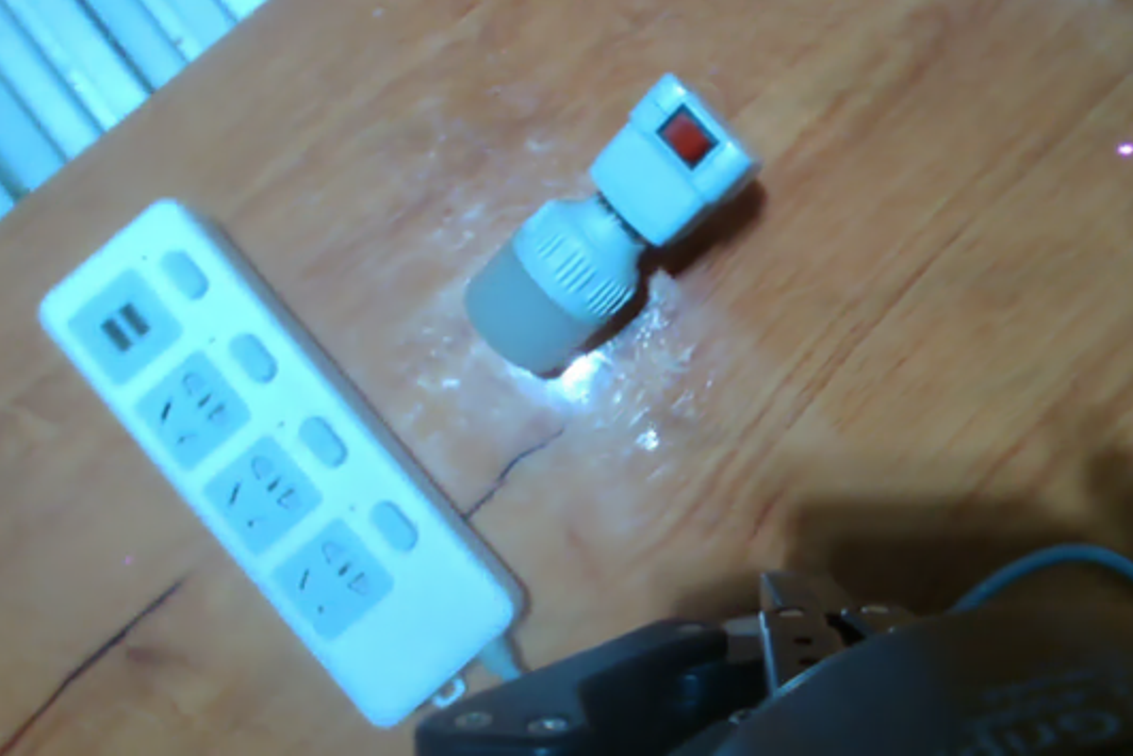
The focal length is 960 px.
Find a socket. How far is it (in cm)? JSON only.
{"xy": [263, 492], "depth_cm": 37.0}
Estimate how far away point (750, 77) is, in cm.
40.5
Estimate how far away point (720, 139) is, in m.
0.33
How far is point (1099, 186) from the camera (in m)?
0.40
